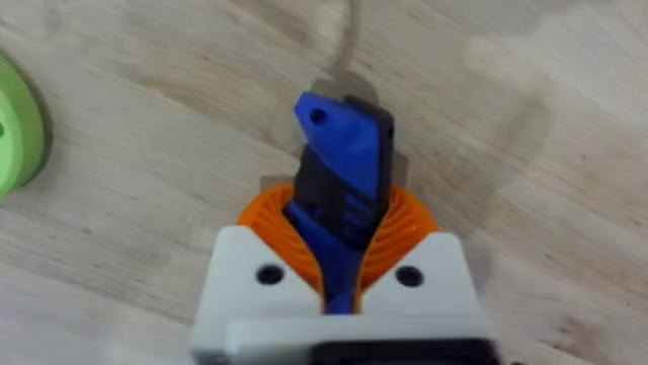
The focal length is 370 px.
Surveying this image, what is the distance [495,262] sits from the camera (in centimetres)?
21.8

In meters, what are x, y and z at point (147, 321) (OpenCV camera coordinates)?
(-0.115, 0.092, 0.235)

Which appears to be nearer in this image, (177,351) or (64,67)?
(64,67)

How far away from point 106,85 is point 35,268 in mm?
125

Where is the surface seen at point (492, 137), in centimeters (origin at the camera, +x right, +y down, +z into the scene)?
(8.2, -2.0, 18.5)

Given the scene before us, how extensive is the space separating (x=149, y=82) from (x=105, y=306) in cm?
14.7

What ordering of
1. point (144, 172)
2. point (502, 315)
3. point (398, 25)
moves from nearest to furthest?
point (398, 25)
point (144, 172)
point (502, 315)

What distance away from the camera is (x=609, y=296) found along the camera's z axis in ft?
0.755

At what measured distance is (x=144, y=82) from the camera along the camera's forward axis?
0.172m

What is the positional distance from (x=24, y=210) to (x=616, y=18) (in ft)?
1.004

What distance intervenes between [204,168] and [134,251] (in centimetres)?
7.0

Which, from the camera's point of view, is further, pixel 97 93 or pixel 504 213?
pixel 504 213

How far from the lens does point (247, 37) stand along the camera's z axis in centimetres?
16.5

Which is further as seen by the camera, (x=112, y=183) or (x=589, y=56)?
(x=112, y=183)

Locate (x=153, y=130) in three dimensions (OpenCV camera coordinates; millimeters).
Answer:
(-86, -23, 182)

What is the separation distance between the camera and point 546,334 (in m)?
0.243

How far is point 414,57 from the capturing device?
0.554ft

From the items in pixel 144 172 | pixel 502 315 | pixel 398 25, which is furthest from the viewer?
pixel 502 315

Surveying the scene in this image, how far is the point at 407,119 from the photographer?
0.181m

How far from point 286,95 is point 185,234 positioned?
0.322ft

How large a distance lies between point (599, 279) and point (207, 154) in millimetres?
240

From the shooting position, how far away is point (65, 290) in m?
0.223

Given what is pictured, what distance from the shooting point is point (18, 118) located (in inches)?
6.42
